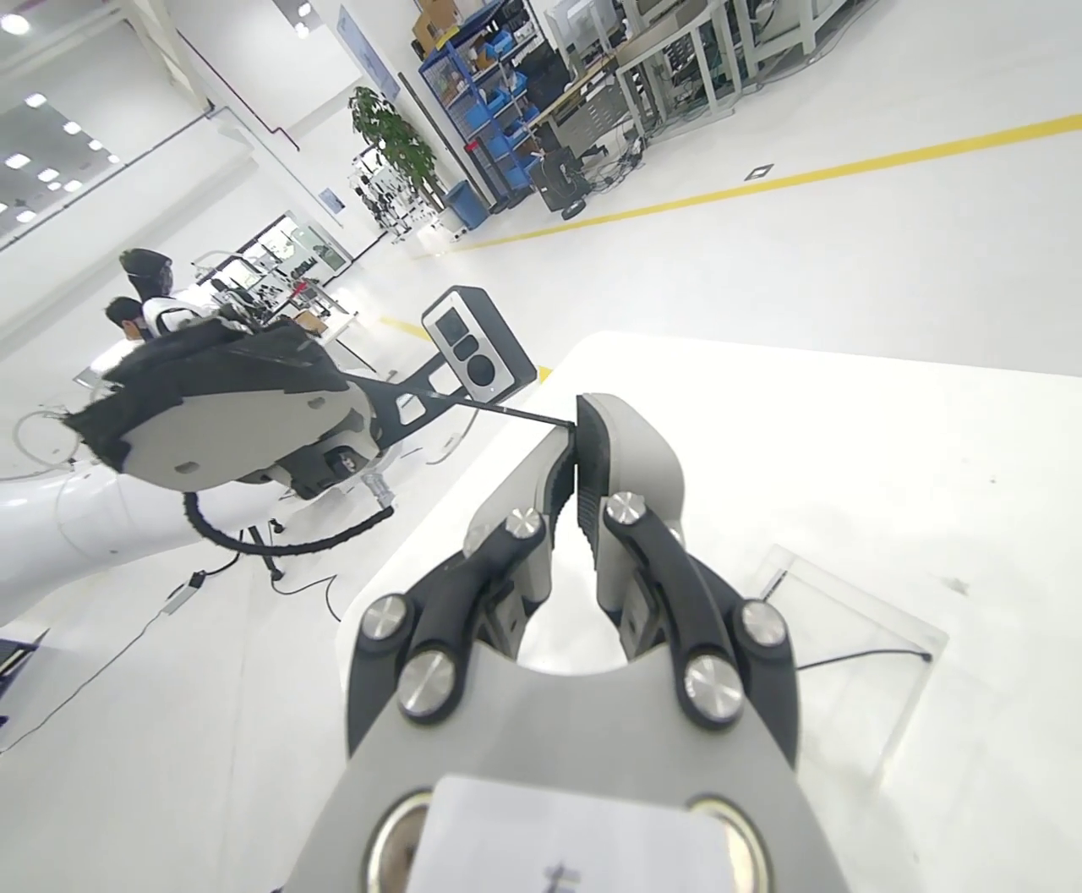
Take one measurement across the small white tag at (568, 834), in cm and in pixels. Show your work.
True size ≈ 3.7 cm
Edges: (423, 834), (724, 834)
Size in pixels = 724 − 423 = 301 px
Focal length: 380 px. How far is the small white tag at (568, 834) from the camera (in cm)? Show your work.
Distance = focal length × true size ÷ size in pixels = 380 × 3.7 ÷ 301 = 4.7 cm
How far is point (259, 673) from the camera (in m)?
1.647
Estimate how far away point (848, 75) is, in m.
2.328
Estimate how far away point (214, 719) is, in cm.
159.6
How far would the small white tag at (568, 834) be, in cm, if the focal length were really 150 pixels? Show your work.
Distance = focal length × true size ÷ size in pixels = 150 × 3.7 ÷ 301 = 1.8 cm
